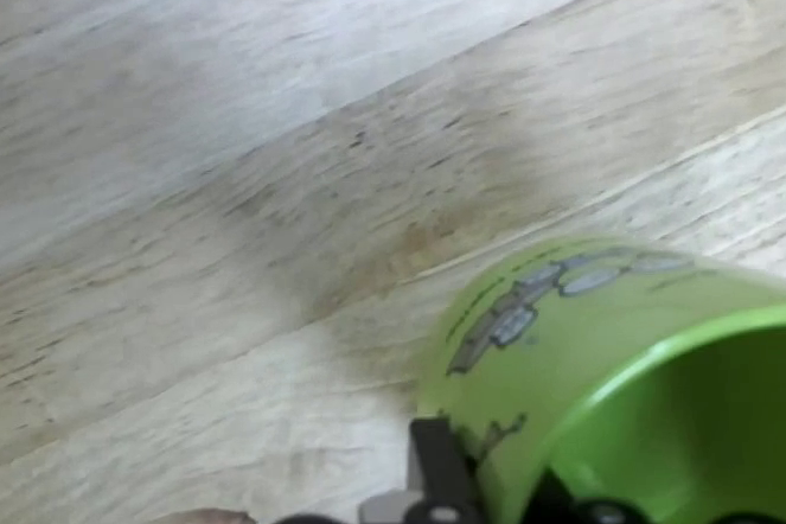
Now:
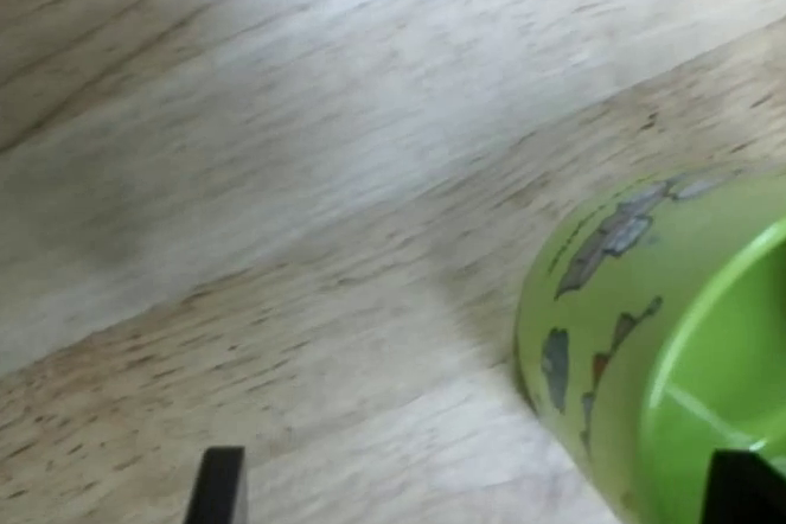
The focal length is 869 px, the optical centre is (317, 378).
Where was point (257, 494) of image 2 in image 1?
[26, 481]
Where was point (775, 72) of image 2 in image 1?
[464, 97]
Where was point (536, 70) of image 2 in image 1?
[255, 92]
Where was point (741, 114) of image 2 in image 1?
[436, 133]
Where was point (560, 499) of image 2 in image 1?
[303, 476]
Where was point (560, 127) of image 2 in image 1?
[280, 143]
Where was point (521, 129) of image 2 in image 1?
[245, 145]
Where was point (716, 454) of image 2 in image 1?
on the gripper
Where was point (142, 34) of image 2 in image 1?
out of view
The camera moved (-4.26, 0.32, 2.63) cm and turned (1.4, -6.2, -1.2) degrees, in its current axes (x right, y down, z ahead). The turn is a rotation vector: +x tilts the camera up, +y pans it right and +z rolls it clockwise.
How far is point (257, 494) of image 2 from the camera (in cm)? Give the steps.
Match in image 1: (26, 481)
Lens distortion: small
Corrected for the turn = (26, 481) rotated by (-1.4, 6.2, 1.2) degrees = (124, 494)
Disparity in x = 124 - 257 = -133 px
Pixels from centre = 124 - 317 = -193 px
Depth = (focal length * move right - pixels from centre * move ahead) / disparity = (869 * (-4.26) - (-193) * 2.63) / (-133) = (-3701.94 - (-507.59)) / (-133) = -3194.35 / (-133) = 24.0 cm
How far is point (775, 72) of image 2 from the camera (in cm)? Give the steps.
Match in image 1: (464, 97)
Lens distortion: small
Corrected for the turn = (464, 97) rotated by (-1.4, 6.2, 1.2) degrees = (567, 118)
Disparity in x = 567 - 775 = -208 px
Pixels from centre = 567 - 317 = 250 px
Depth = (focal length * move right - pixels from centre * move ahead) / disparity = (869 * (-4.26) - 250 * 2.63) / (-208) = (-3701.94 - 657.5) / (-208) = -4359.44 / (-208) = 21.0 cm
